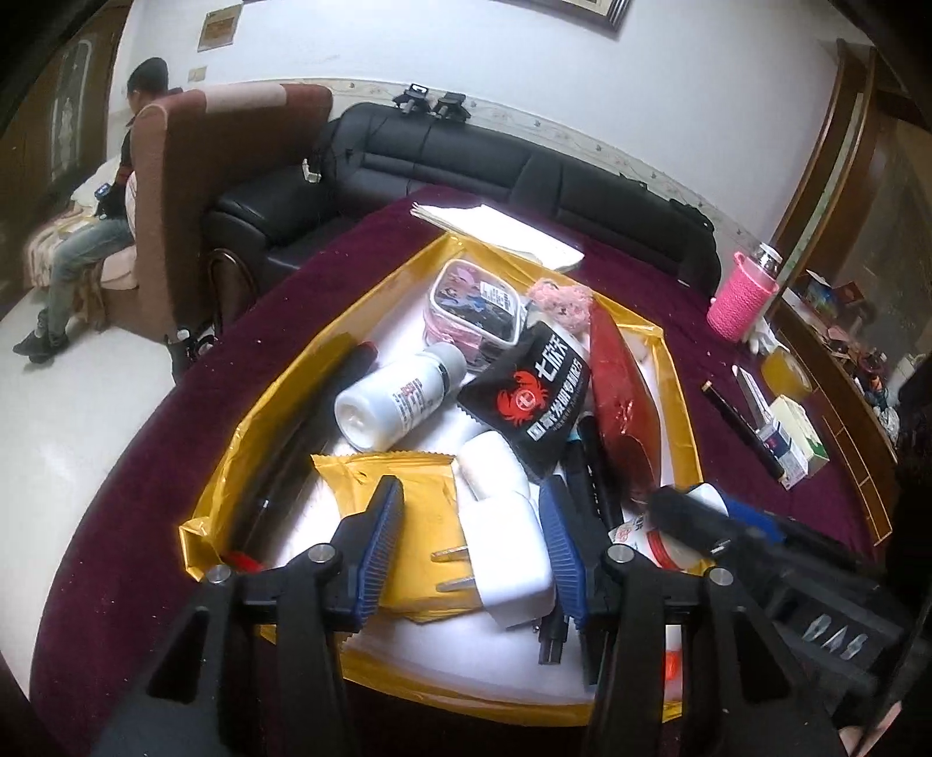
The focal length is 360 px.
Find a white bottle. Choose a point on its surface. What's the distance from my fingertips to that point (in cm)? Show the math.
Where the fingertips would meet: pixel (466, 486), depth ≈ 13.1 cm
White bottle: pixel (396, 401), depth ≈ 15.5 cm
Ahead = object depth - fingertip depth = 15.5 - 13.1 = 2.4 cm
Right of the fingertips ≈ -3.1 cm
Down from the fingertips ≈ -3.1 cm
Distance = √(ahead² + right² + down²) = √(2.4² + (-3.1)² + (-3.1)²) = 5.0 cm
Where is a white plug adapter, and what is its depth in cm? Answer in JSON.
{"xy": [513, 552], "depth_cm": 10.6}
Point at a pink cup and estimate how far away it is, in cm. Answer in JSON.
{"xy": [740, 290], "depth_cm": 43.0}
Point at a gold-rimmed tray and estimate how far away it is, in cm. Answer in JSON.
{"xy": [278, 388], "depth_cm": 13.1}
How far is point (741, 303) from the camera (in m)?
0.435
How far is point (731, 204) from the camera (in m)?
1.230
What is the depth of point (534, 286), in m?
0.290
